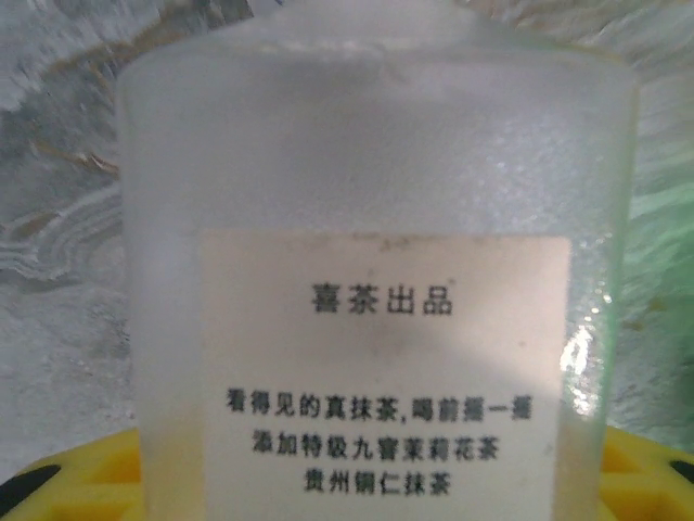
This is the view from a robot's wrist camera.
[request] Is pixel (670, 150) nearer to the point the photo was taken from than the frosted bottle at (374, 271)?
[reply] No.
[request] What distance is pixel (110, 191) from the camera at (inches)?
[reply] Approx. 4.5 inches.
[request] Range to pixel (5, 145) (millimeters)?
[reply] Approx. 115 millimeters.
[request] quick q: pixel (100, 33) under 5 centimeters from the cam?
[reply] No.
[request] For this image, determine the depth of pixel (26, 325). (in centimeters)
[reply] Approx. 11.9 centimeters.
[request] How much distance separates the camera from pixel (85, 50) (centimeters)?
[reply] Approx. 11.2 centimeters.
